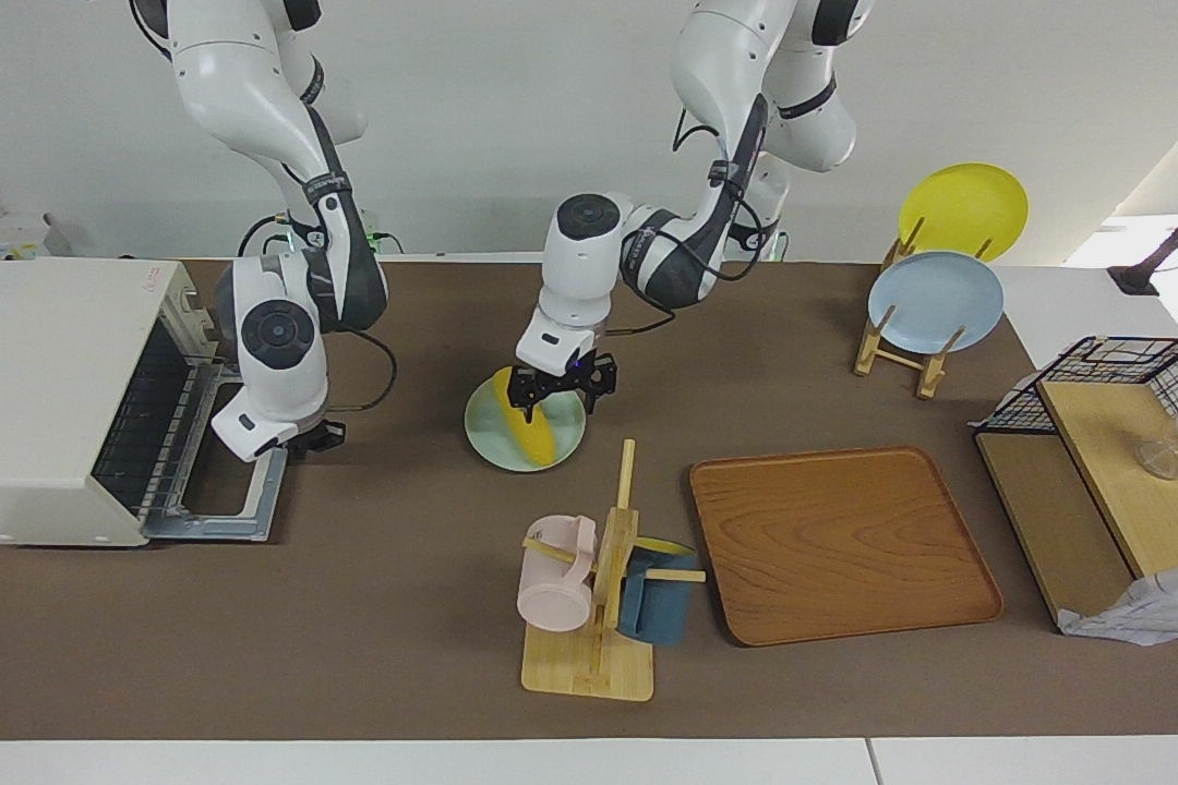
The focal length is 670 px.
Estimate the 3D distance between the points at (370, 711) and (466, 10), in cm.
139.0
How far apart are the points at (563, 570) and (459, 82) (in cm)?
132.0
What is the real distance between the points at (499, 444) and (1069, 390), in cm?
78.3
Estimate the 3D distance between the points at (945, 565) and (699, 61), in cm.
73.1
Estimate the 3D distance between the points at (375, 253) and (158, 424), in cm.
48.6
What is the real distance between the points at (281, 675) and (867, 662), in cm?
72.6
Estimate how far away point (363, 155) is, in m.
1.76
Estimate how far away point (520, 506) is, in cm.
95.8
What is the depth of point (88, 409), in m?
0.80
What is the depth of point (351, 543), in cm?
92.2
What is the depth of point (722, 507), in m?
0.95
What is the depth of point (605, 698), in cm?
80.8
